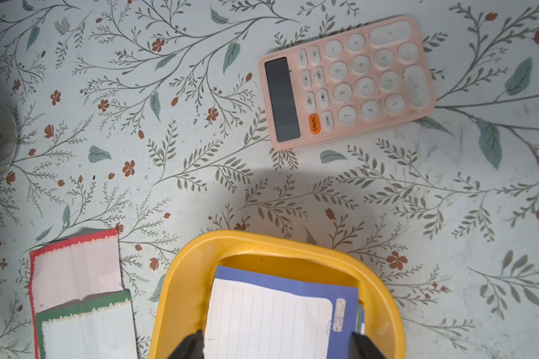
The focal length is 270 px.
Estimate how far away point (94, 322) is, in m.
0.275
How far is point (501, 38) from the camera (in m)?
0.224
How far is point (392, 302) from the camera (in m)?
0.162
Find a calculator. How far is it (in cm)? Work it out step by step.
Location: (347, 83)
Edges: (265, 100), (427, 63)
Apparent size = √((427 − 265)² + (100 − 63)²) = 166 px
Physical size ≈ 14.1 cm
Depth = focal length × physical size ÷ apparent size = 270 × 14.1 ÷ 166 = 22.9 cm
